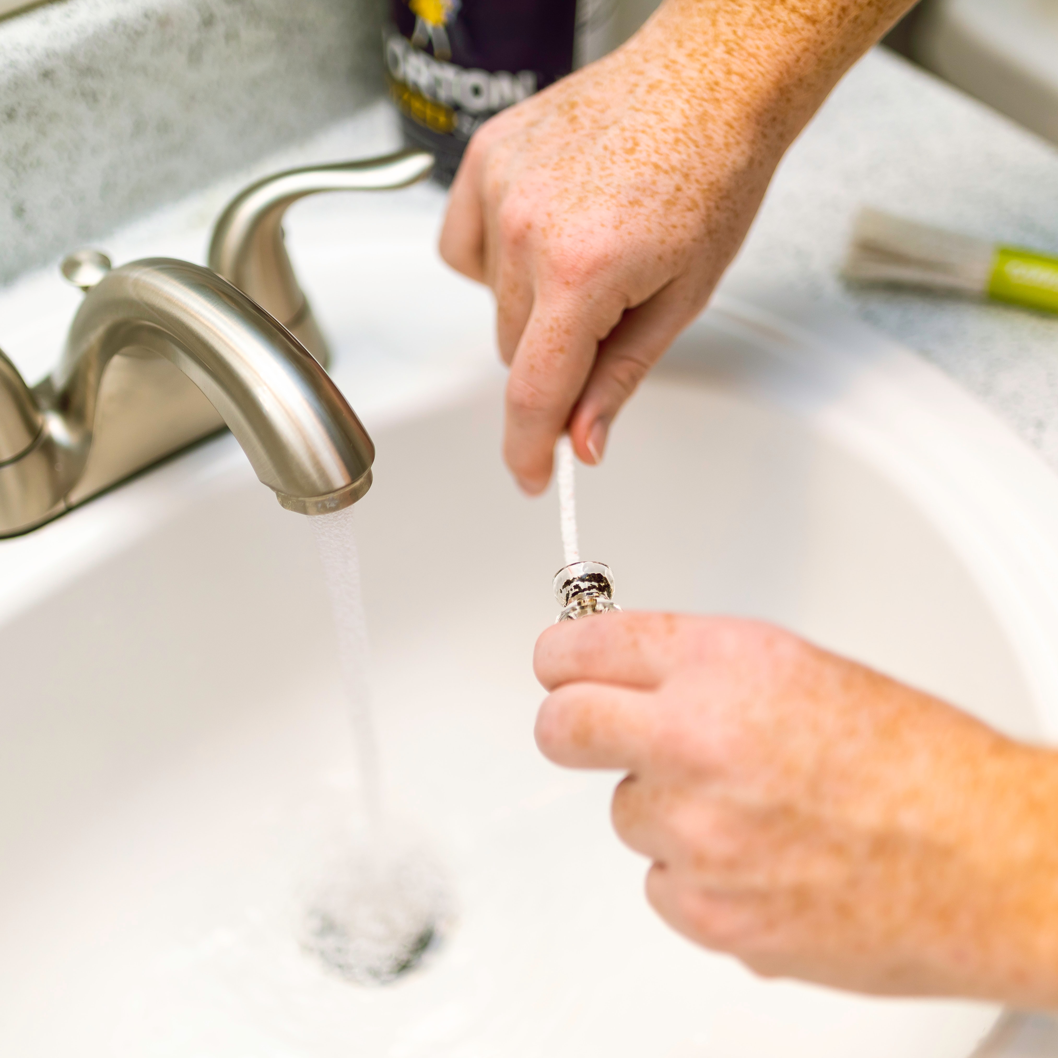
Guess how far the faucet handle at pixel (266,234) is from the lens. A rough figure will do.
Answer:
~60 cm
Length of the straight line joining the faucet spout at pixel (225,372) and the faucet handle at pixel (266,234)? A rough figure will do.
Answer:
~11 cm
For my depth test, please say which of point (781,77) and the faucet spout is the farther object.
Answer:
point (781,77)
